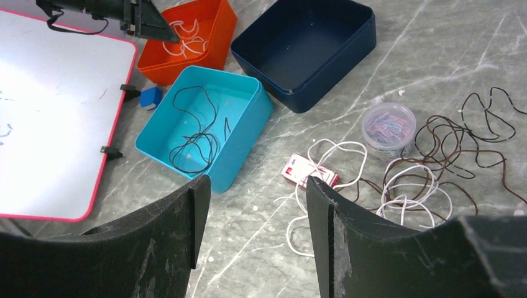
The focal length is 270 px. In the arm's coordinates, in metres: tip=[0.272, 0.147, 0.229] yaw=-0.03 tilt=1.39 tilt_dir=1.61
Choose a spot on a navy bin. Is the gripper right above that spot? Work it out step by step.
Navy bin: at (310, 38)
Going straight down, the gripper lands at: (329, 244)
Error right in the image ≈ 0.006 m (measured parallel to the ground, though from here the point appears left of the landing spot)
Error up in the image ≈ 0.359 m
Image right, in the arm's axes = (cos(yaw), sin(yaw)) = (cos(-0.03), sin(-0.03)) = (1.000, -0.030)
Image up, in the arm's axes = (-sin(yaw), cos(yaw)) = (0.030, 1.000)
Move = error right × image right + error up × image up = 0.006 × (1.000, -0.030) + 0.359 × (0.030, 1.000) = (0.017, 0.359) m
New position = tip + move = (0.272, 0.147) + (0.017, 0.359) = (0.289, 0.506) m
Length of the move = √(0.017² + 0.359²) = 0.359 m
Lined up (within 0.02 m)? 0.359 ≥ 0.02, so no
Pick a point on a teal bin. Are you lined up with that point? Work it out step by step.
Teal bin: at (200, 133)
Going straight down, the gripper lands at: (329, 244)
Error right in the image ≈ -0.208 m
Error up in the image ≈ 0.203 m
Image right, in the arm's axes = (cos(yaw), sin(yaw)) = (cos(-0.03), sin(-0.03)) = (1.000, -0.030)
Image up, in the arm's axes = (-sin(yaw), cos(yaw)) = (0.030, 1.000)
Move = error right × image right + error up × image up = -0.208 × (1.000, -0.030) + 0.203 × (0.030, 1.000) = (-0.202, 0.209) m
New position = tip + move = (0.272, 0.147) + (-0.202, 0.209) = (0.070, 0.356) m
Length of the move = √((-0.202)² + 0.209²) = 0.291 m
Lined up (within 0.02 m)? 0.291 ≥ 0.02, so no
